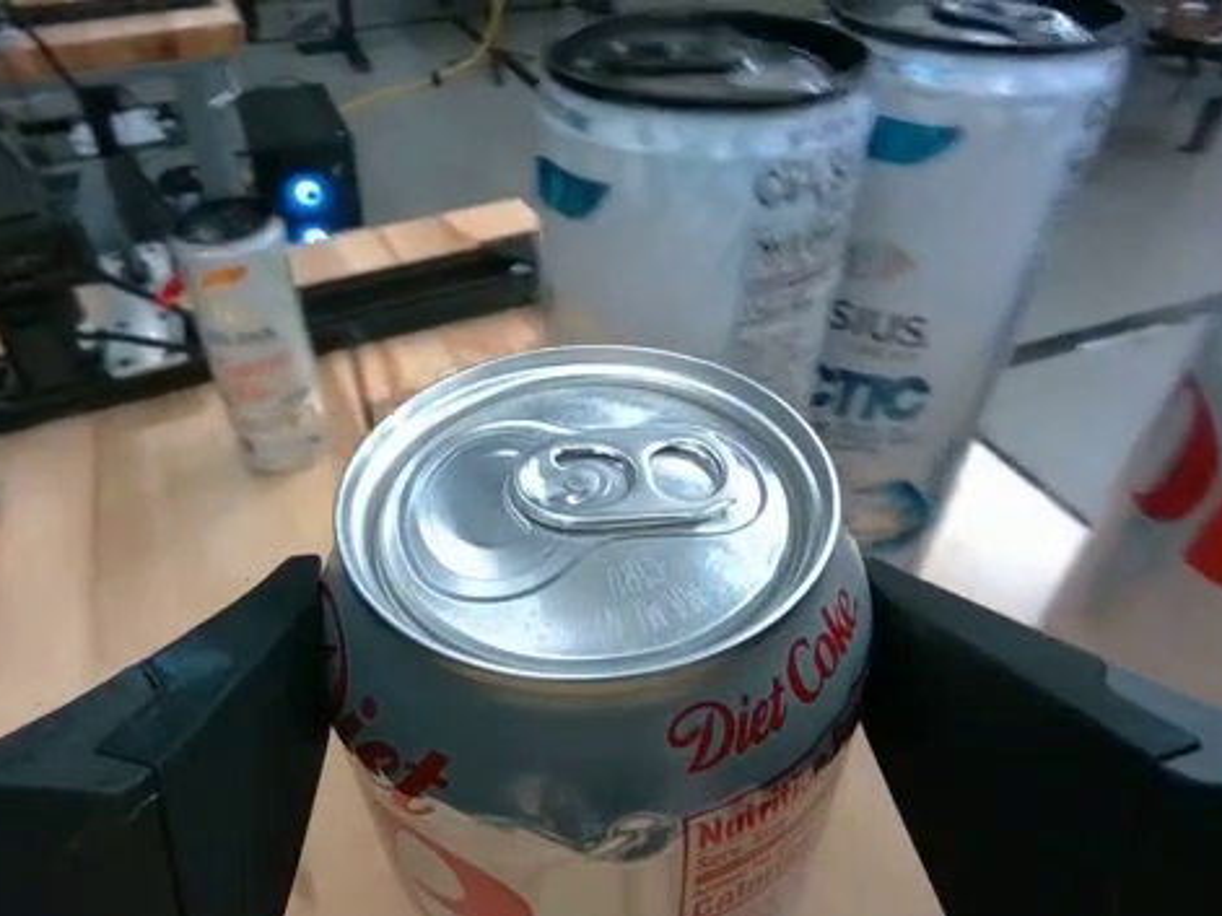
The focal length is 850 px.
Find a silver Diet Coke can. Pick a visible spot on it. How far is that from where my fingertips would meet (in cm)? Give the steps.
Where the fingertips would meet: pixel (616, 604), depth ≈ 10.9 cm
Silver Diet Coke can: pixel (595, 624), depth ≈ 7.7 cm
Ahead = object depth - fingertip depth = 7.7 - 10.9 = -3.2 cm
Right of the fingertips ≈ -0.5 cm
Down from the fingertips ≈ -0.4 cm
Total distance = sqrt(ahead^2 + right^2 + down^2) = sqrt((-3.2)^2 + (-0.5)^2 + (-0.4)^2) = 3.3 cm
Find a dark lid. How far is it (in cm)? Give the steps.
Position in the image: (704, 58)
Opposite edges: (546, 59), (865, 59)
Size in pixels = 865 - 546 = 319 px
True size ≈ 5.2 cm
Depth = focal length * true size / size in pixels = 850 * 5.2 / 319 = 13.9 cm
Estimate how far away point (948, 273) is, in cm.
16.5
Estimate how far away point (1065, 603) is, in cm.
20.7
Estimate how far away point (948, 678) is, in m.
0.083
